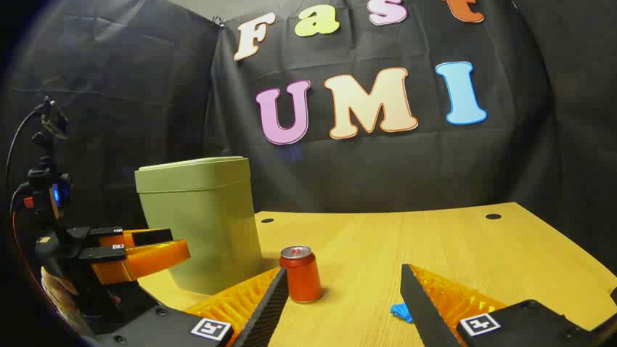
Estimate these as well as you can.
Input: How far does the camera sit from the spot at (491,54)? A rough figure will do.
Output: It's 61 centimetres away.
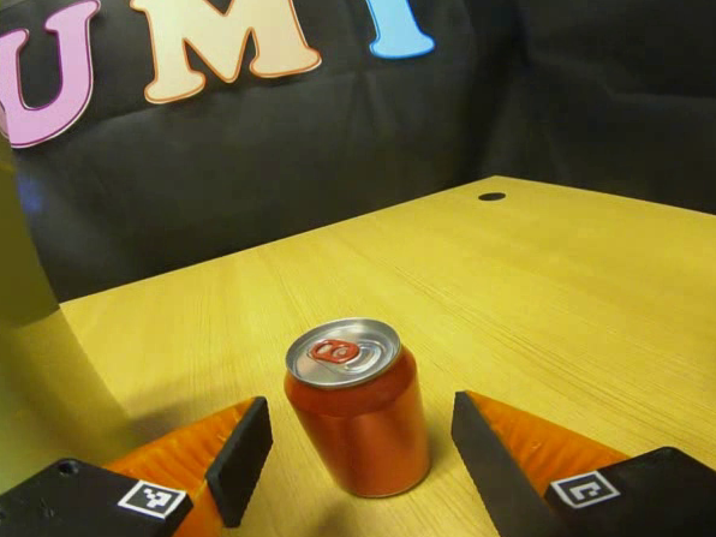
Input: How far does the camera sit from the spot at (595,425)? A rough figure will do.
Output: It's 19 centimetres away.
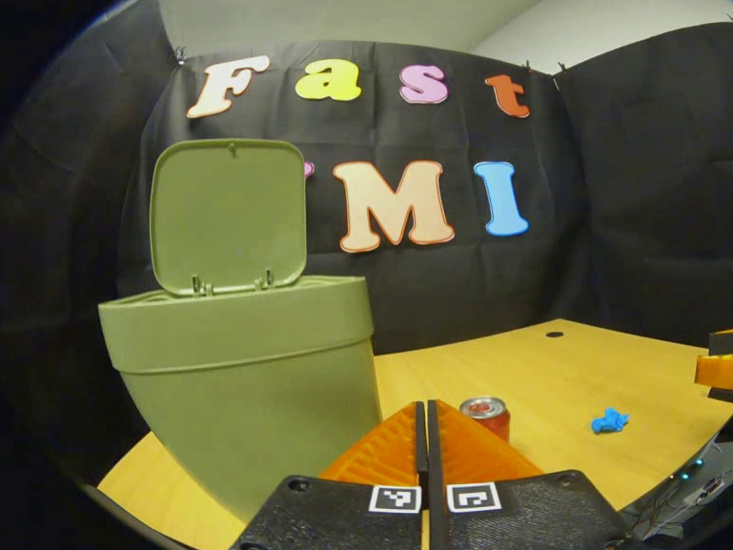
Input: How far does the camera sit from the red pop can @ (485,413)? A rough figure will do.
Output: It's 26 centimetres away.
